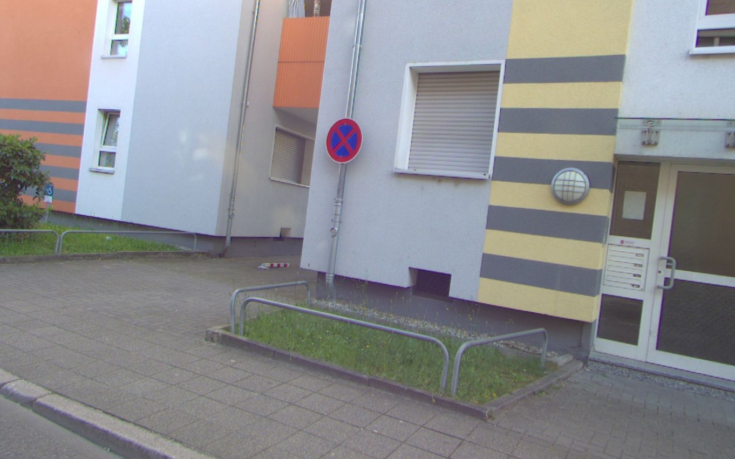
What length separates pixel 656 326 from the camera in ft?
19.3

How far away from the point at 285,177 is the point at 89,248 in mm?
5956

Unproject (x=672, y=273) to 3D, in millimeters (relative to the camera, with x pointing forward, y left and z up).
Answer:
(5866, -3273, -451)

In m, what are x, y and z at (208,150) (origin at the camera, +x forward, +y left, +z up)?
(11.89, 3.61, 1.72)

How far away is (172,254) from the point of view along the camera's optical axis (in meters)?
11.0

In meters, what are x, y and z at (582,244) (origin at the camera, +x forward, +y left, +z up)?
(5.89, -2.34, -0.15)

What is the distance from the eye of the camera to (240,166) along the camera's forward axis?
12.3 metres

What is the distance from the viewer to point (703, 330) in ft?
18.6

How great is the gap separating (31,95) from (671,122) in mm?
15313

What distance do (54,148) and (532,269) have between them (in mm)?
13093

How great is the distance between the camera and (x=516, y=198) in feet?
20.5

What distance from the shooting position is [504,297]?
6.25 m

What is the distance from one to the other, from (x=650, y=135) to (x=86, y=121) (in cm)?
1292

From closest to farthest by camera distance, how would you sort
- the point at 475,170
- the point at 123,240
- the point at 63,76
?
1. the point at 475,170
2. the point at 123,240
3. the point at 63,76

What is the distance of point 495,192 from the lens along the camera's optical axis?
634 cm

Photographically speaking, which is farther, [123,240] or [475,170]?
[123,240]

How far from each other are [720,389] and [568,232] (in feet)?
6.60

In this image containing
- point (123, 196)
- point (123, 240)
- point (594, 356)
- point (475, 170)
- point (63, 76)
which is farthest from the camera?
point (63, 76)

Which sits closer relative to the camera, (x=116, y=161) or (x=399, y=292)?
(x=399, y=292)

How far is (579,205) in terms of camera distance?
5.92 meters

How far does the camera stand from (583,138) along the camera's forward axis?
5.89 metres

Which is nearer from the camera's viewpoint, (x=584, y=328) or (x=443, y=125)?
(x=584, y=328)

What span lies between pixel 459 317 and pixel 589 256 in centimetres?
167
